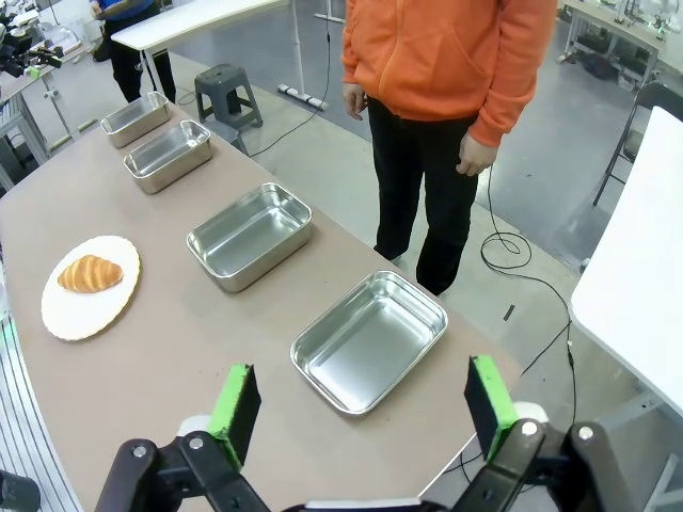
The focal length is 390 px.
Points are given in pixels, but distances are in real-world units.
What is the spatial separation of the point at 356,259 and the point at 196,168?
1.377 feet

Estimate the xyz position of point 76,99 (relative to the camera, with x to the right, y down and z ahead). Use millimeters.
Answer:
(-2768, -1718, 3052)

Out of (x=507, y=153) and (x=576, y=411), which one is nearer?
(x=576, y=411)

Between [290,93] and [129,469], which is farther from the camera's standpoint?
[290,93]

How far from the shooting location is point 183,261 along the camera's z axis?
0.612 m

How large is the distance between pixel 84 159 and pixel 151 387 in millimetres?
707

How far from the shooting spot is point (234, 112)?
2348 mm

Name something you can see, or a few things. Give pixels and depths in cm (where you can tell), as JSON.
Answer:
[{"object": "croissant", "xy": [91, 273], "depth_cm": 55.7}, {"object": "grey stool", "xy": [232, 90]}]

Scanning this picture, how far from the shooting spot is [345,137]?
2.297 m

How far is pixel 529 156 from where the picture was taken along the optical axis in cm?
215.5

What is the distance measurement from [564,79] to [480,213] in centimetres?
226.9

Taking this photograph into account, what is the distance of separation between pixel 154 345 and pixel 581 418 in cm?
148.0

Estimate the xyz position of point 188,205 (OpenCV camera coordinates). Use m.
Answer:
(-0.296, -0.114, 0.695)

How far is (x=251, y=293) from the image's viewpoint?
569 millimetres

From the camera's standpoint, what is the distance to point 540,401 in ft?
4.199

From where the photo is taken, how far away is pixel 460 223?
1168 mm

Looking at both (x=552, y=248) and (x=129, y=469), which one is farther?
(x=552, y=248)

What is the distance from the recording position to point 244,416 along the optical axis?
124 millimetres
